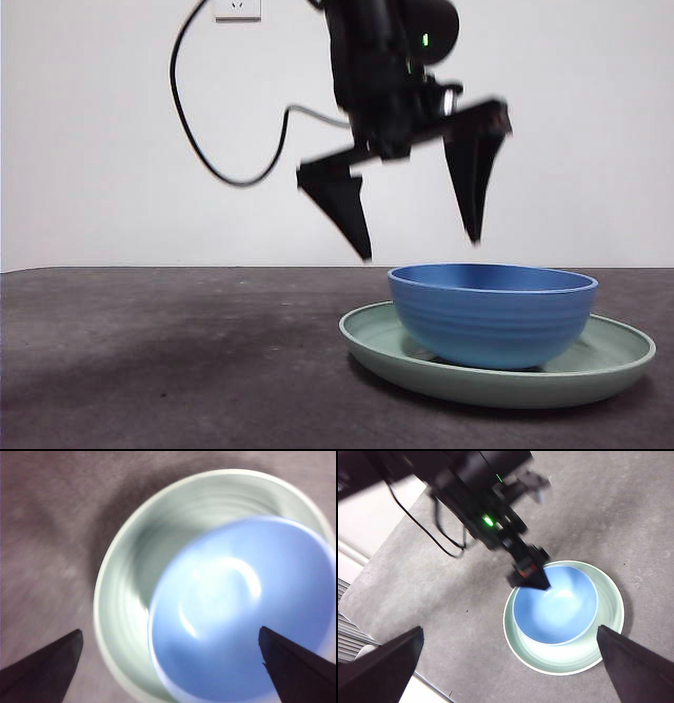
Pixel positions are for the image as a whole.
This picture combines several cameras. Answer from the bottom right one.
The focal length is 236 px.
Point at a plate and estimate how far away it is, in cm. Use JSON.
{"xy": [569, 658], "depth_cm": 37.4}
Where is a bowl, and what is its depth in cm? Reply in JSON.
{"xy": [555, 606], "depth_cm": 42.4}
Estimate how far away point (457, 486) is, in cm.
24.4
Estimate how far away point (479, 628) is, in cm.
47.5
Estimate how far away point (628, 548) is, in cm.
42.7
